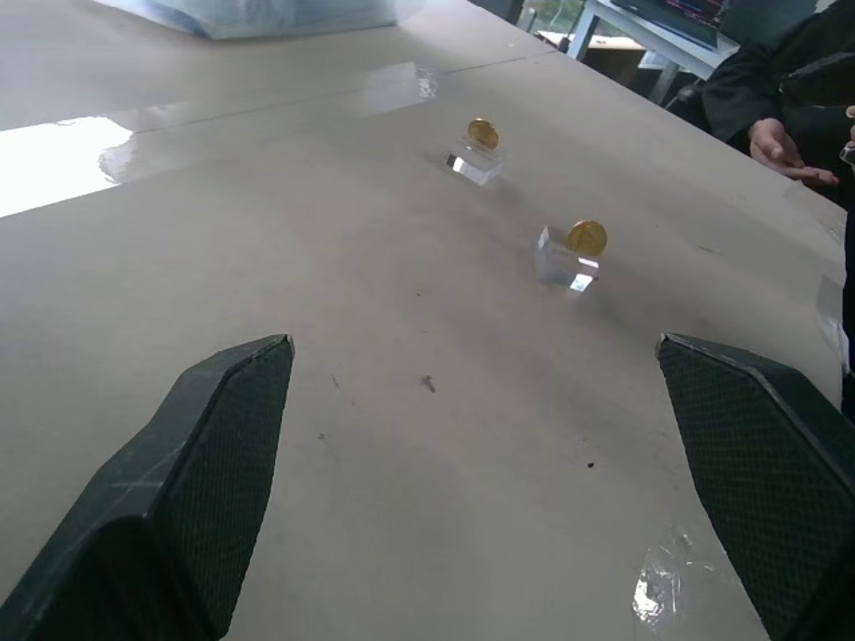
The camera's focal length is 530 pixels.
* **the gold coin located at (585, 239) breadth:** 0.02 meters
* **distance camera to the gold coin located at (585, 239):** 0.29 meters
